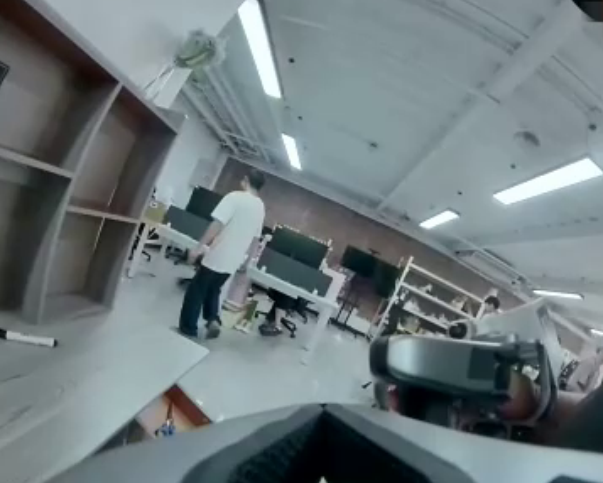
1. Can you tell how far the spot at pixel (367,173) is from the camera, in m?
Estimated at 4.237 m.
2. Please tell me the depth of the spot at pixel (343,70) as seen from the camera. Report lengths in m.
2.305 m.
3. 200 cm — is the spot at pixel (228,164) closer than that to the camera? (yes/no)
No
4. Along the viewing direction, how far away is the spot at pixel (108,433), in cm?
It's roughly 26.6 cm from the lens.
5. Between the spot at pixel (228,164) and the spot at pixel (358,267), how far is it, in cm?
Just about 331.0 cm.
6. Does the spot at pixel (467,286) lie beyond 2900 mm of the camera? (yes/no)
Yes
